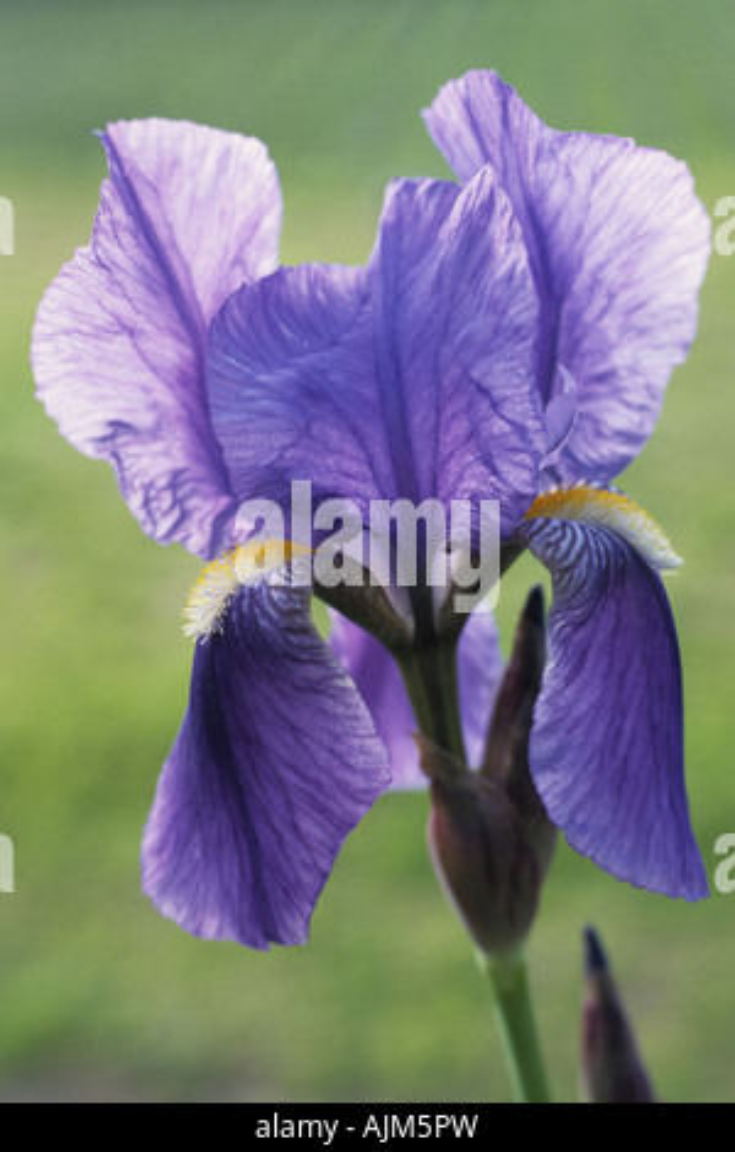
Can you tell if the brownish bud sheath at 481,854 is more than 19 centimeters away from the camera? yes
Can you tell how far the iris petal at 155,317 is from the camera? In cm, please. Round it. 32 centimeters
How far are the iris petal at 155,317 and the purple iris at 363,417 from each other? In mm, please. 33 millimeters
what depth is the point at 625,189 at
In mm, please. 323 millimeters
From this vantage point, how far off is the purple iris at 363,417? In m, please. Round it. 0.31 meters
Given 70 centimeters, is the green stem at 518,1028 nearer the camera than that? yes
